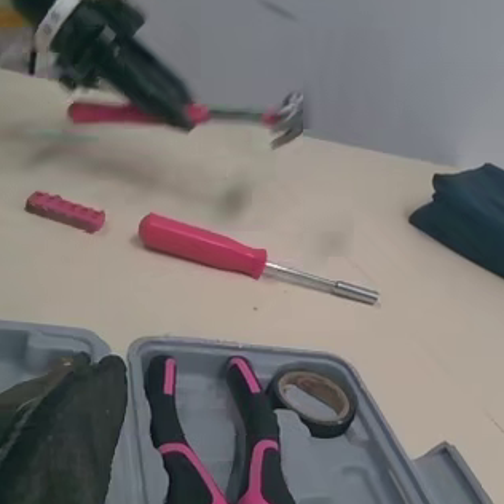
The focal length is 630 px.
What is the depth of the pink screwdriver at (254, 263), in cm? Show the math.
Actual size ≈ 17.4 cm
Edges: (139, 227), (376, 302)
Size in pixels = √((376 - 139)² + (302 - 227)²) = 249 px
Distance = focal length × actual size / size in pixels = 630 × 17.4 / 249 = 44.0 cm
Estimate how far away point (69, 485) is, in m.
0.075
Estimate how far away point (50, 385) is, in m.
0.078
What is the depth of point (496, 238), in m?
0.580
